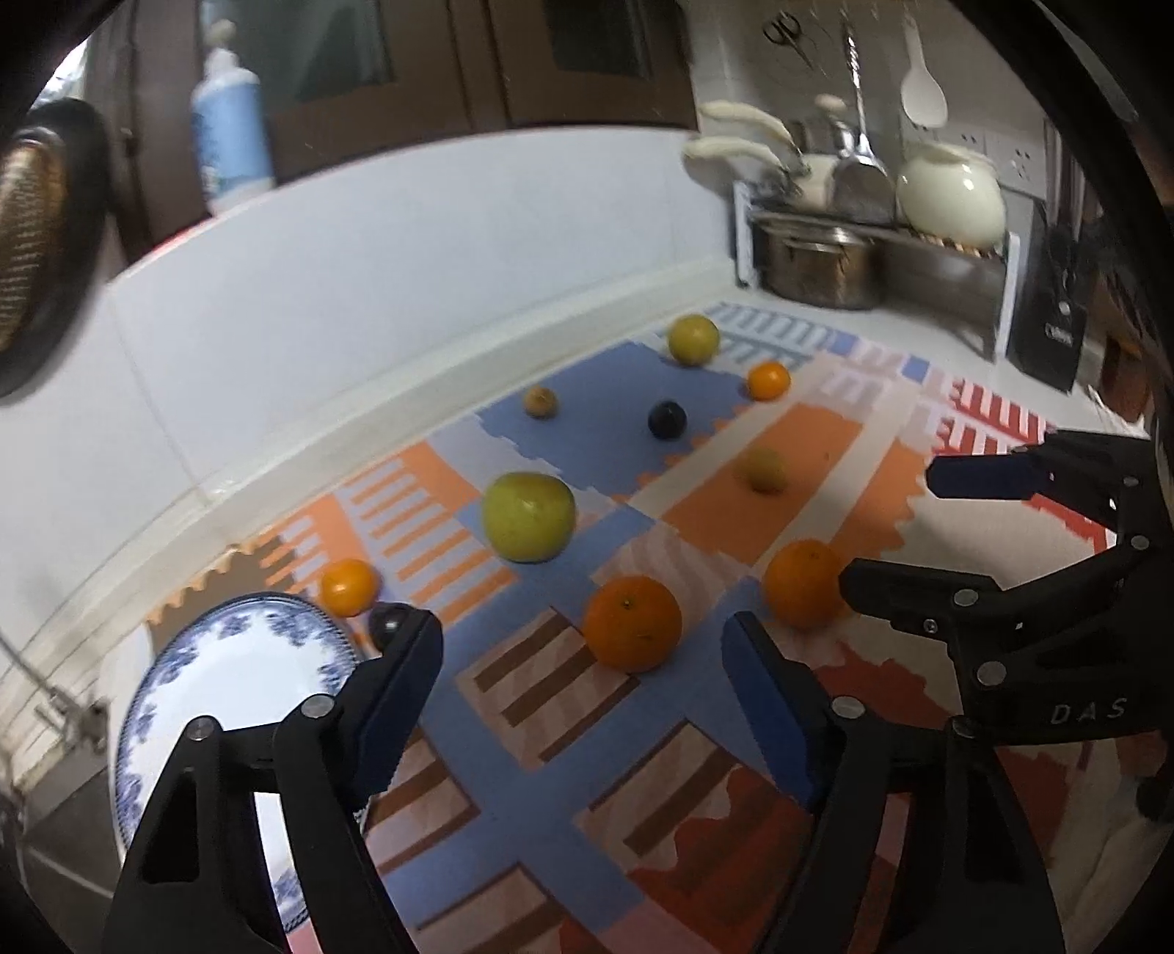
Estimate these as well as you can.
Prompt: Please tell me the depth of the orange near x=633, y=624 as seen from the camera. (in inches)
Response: 6.7 inches.

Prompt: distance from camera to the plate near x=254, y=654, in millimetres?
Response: Maybe 205 millimetres.

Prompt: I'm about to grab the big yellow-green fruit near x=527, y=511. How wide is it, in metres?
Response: Around 0.047 metres across.

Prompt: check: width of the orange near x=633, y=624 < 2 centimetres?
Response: no

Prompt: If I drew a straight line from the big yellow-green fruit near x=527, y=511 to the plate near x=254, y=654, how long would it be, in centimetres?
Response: About 18.9 centimetres, straight-line.

